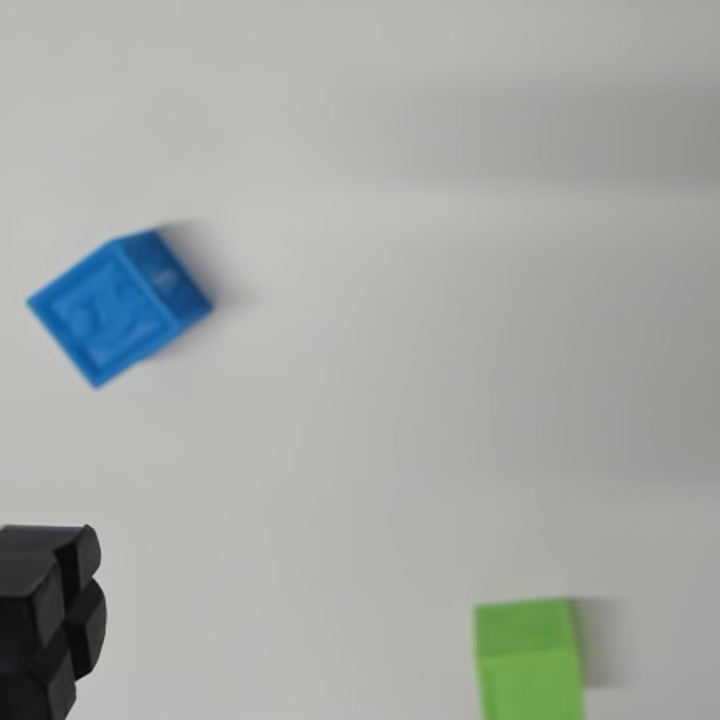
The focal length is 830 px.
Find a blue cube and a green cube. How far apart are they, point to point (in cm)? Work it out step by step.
Blue cube: pixel (119, 306), depth ≈ 40.8 cm
Green cube: pixel (530, 663), depth ≈ 43.8 cm
Difference across the image ≈ 27.5 cm
Depth difference = 43.8 − 40.8 = 3.0 cm
Straight-line distance = √(difference across the image² + depth difference²) = √(27.5² + 3.0²) = 27.7 cm
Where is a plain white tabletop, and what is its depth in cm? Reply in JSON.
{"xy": [570, 314], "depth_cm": 44.9}
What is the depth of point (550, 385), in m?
0.456
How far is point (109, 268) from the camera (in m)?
0.403
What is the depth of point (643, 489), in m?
0.465
